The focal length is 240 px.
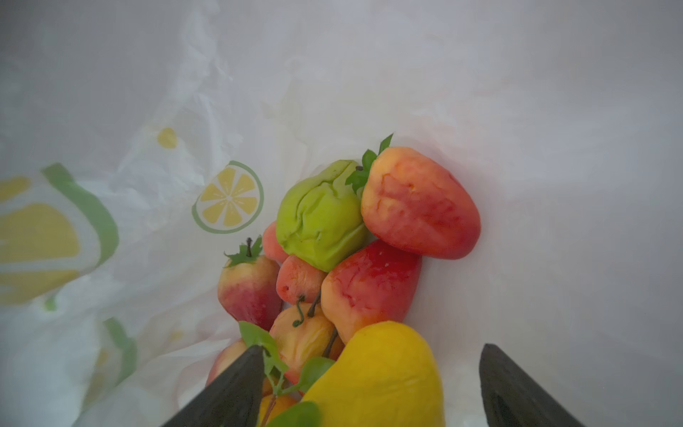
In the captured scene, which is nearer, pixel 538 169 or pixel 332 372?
pixel 332 372

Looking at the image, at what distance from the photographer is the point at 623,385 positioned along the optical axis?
0.099m

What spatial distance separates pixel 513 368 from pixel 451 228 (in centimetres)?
6.8

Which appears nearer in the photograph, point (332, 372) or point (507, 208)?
point (332, 372)

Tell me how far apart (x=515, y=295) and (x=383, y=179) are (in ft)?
0.297

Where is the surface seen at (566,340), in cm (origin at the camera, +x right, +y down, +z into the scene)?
(10.1, 5.4, 11.2)

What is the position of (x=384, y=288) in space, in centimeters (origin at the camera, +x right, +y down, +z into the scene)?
(1.9, 3.9, 13.9)

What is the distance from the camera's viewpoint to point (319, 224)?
153 millimetres

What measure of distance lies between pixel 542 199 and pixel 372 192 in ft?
0.296

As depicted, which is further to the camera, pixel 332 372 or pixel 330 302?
pixel 330 302

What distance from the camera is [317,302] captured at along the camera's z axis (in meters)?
0.164

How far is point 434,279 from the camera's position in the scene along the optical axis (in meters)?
0.153

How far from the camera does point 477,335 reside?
0.437 feet

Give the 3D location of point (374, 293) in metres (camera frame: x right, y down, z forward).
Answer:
(0.014, 0.041, 0.137)

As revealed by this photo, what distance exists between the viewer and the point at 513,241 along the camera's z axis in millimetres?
131

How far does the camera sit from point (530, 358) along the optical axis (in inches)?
4.65

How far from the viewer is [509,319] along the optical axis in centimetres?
12.6

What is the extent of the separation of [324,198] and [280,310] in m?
0.108

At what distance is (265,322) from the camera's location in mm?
197
